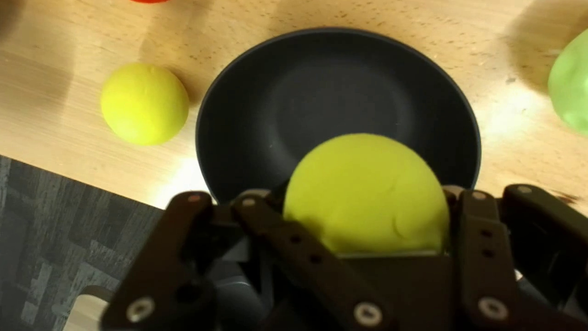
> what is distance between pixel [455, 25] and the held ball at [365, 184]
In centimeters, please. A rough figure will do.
16 cm
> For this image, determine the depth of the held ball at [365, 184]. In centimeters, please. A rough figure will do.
11 cm
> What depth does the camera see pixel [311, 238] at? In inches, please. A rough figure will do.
3 in
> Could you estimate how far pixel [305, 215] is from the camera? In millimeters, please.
111 mm
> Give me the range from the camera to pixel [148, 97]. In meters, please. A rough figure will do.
0.24 m
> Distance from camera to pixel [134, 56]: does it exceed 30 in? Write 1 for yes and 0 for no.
0
